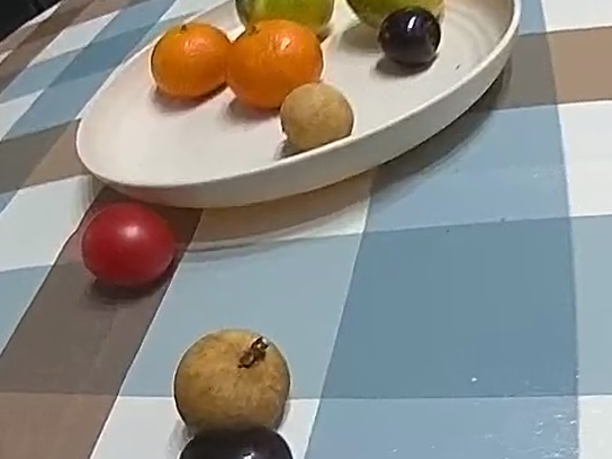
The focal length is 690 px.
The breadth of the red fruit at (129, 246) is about 3.6 cm.
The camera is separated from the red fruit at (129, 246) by 24.0 cm.
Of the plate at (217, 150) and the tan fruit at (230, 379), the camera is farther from the plate.
